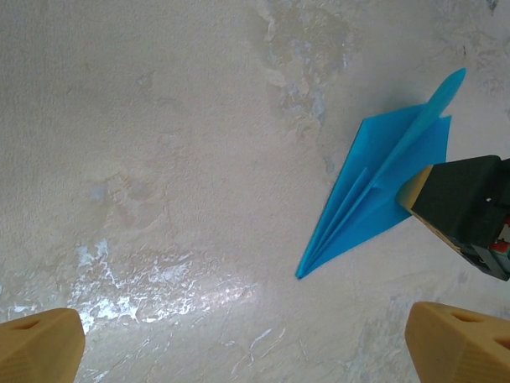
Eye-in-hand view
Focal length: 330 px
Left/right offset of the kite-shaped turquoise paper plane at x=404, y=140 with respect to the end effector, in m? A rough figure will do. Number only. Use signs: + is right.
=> 0.14
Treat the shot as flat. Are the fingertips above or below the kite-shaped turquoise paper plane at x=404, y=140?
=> below
